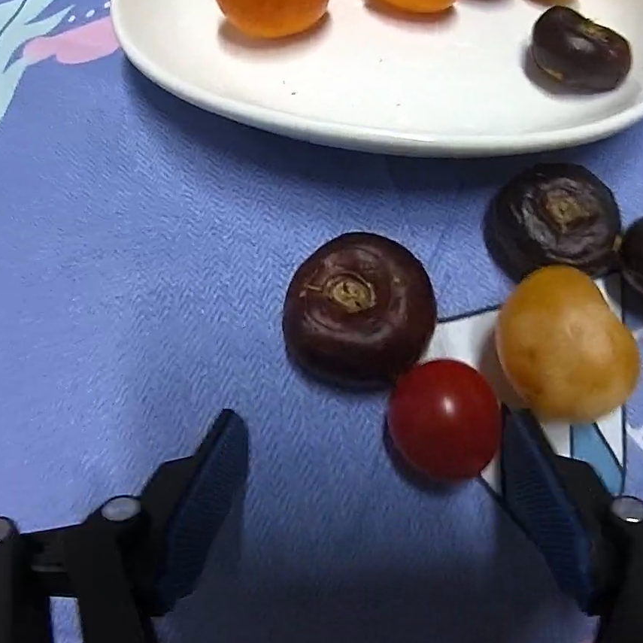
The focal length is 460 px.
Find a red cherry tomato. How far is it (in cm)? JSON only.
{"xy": [446, 416], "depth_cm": 10.3}
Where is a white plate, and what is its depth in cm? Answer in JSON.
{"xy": [379, 83], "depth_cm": 15.5}
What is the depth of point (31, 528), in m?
0.10
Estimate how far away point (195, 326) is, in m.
0.13
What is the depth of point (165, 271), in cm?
13.6
